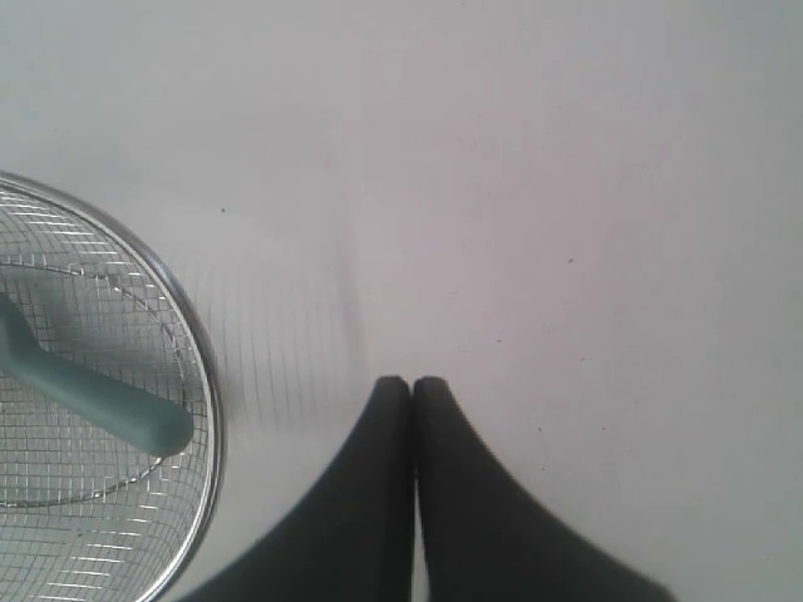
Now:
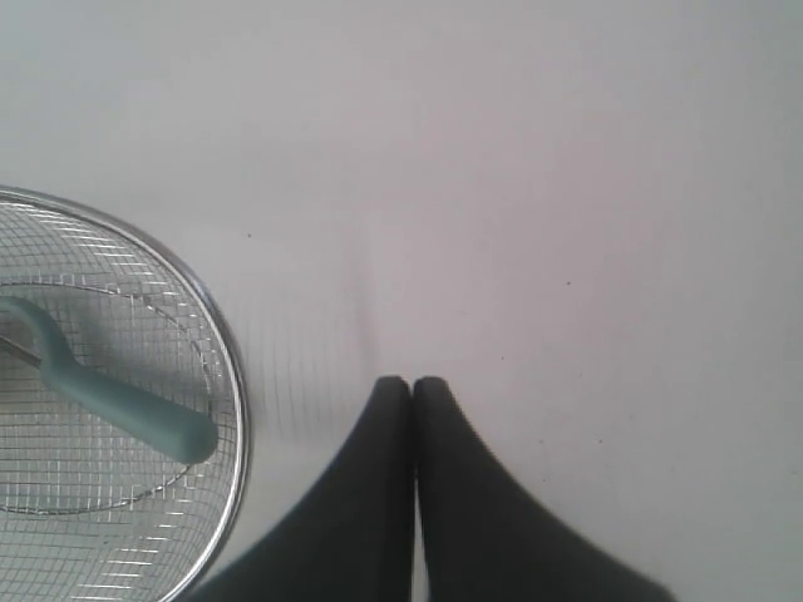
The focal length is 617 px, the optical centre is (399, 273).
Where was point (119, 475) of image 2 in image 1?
[91, 467]
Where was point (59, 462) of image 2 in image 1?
[27, 452]
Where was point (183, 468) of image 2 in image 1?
[158, 459]
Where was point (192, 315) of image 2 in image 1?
[161, 297]
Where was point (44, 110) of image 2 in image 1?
out of view
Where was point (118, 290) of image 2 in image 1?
[82, 270]
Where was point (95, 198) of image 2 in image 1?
[55, 170]
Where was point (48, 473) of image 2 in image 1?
[15, 464]
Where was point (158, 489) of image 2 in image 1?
[132, 481]
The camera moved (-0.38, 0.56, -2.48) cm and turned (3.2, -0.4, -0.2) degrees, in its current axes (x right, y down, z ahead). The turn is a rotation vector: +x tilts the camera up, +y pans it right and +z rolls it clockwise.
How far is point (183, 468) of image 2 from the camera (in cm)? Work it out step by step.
Same point in image 1: (158, 459)
Lens distortion: small
With the camera's turn undone = (158, 459) rotated by (-3.2, 0.4, 0.2) degrees = (158, 496)
Parallax in y = 496 - 468 = 28 px
Pixels from centre = 496 - 273 = 223 px
Depth = (focal length * move down - pixels from centre * move ahead) / parallax = (617 * 0.56 - 223 * (-2.48)) / 28 = (345.52 - (-553.04)) / 28 = 898.56 / 28 = 32.1 cm
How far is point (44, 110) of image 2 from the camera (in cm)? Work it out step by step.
Same point in image 1: out of view, so can't triangulate
Estimated depth: about 33.7 cm
